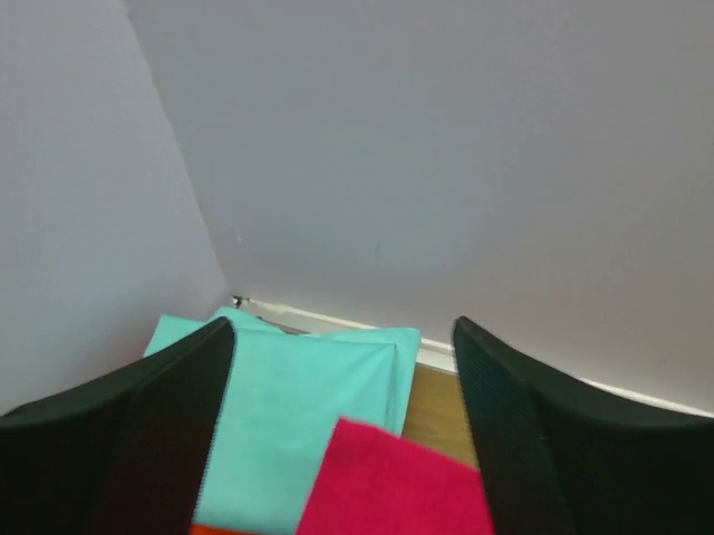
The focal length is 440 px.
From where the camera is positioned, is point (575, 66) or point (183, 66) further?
point (183, 66)

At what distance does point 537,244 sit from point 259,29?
29.3 cm

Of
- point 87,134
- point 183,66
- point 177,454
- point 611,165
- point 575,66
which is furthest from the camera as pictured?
point 183,66

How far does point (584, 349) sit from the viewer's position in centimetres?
45.6

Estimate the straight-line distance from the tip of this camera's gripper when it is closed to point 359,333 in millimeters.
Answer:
289

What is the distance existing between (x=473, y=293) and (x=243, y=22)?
0.325m

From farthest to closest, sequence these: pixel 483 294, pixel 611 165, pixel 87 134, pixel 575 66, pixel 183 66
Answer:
pixel 483 294 → pixel 183 66 → pixel 87 134 → pixel 611 165 → pixel 575 66

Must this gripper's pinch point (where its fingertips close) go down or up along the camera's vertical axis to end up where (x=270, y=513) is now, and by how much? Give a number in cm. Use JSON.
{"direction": "down", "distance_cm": 14.8}

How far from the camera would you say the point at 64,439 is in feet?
0.211

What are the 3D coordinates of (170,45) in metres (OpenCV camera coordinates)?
(-0.164, -0.197, 0.373)

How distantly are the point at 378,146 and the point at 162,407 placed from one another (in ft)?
1.045

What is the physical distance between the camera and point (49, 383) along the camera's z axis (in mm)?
362

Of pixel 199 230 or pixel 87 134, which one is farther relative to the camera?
pixel 199 230

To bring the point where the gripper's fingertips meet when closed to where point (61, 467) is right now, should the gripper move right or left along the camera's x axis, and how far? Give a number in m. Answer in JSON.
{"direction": "left", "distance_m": 0.038}

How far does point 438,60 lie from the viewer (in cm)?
31.0

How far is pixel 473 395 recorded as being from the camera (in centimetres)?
12.3

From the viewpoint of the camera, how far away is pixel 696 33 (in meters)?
0.253

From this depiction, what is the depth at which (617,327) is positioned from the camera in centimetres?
42.1

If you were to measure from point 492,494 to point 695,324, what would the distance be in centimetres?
39.0

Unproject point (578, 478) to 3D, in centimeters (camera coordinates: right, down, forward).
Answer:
(3.2, 3.0, 6.3)

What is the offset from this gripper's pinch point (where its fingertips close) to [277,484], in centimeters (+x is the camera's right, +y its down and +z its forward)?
(-5.3, 13.4, 16.4)

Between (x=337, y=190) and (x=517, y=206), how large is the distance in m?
0.166

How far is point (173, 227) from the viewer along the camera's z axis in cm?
47.2

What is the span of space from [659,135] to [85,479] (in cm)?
35.9

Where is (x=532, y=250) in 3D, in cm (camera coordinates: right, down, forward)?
(15.6, -2.0, 39.5)

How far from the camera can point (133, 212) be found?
414 mm
